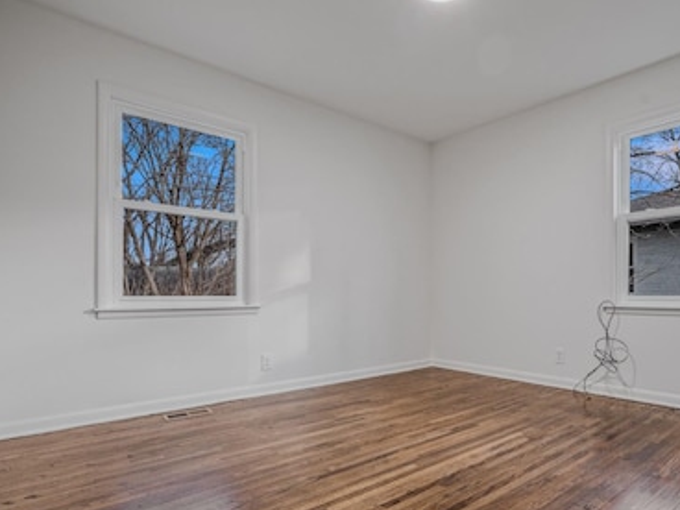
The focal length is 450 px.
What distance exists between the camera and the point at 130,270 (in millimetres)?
3369

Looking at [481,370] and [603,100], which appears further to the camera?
[481,370]

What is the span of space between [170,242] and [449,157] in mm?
3074

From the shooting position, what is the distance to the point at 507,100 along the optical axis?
162 inches

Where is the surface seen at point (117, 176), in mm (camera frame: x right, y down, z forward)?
(-1469, -497, 3357)

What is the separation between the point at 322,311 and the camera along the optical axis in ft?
13.9

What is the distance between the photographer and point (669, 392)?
3.03 m

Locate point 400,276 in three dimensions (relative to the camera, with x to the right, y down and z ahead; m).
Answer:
(0.69, 0.26, 4.90)

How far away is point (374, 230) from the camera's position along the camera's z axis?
4.72 metres

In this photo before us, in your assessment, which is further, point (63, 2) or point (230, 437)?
point (63, 2)

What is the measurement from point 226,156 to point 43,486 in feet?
8.47

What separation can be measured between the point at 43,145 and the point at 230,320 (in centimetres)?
161

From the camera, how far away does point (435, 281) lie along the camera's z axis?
513 centimetres

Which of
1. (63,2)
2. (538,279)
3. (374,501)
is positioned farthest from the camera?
(538,279)

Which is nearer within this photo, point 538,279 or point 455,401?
point 455,401

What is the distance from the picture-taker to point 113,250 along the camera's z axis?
3.28 m

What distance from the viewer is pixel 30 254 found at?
2.98m

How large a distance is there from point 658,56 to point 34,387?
478 cm

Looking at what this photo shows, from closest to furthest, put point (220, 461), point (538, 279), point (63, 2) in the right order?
point (220, 461) → point (63, 2) → point (538, 279)

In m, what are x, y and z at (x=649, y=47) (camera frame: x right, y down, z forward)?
(2.22, -1.47, 3.17)

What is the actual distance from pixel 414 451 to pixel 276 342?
6.17ft

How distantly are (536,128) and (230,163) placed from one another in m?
2.77

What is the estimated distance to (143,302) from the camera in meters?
3.36
